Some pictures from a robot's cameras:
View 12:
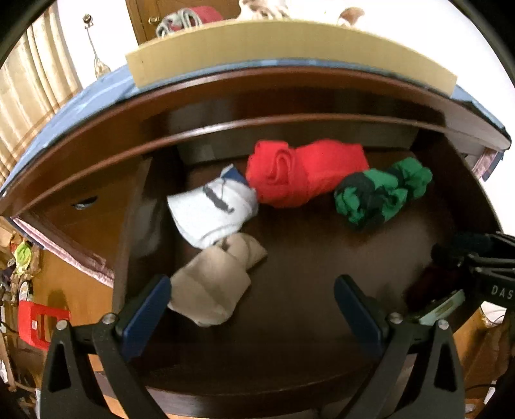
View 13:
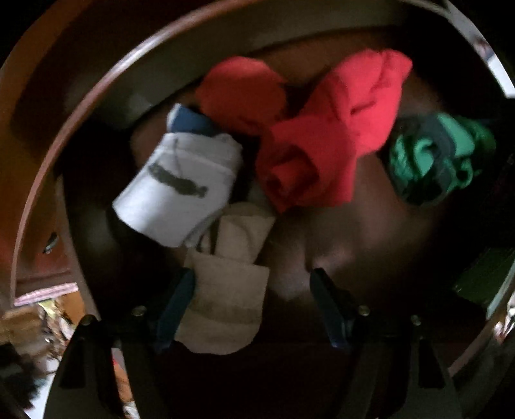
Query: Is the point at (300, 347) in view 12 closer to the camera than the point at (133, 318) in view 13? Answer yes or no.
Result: no
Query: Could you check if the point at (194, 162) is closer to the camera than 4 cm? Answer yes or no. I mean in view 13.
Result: no
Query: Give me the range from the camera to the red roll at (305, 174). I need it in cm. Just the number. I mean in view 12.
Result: 17.6
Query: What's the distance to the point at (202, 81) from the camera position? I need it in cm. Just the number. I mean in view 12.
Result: 10.0
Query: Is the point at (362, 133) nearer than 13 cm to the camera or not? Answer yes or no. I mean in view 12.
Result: no
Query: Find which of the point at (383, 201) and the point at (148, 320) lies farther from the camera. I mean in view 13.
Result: point at (383, 201)
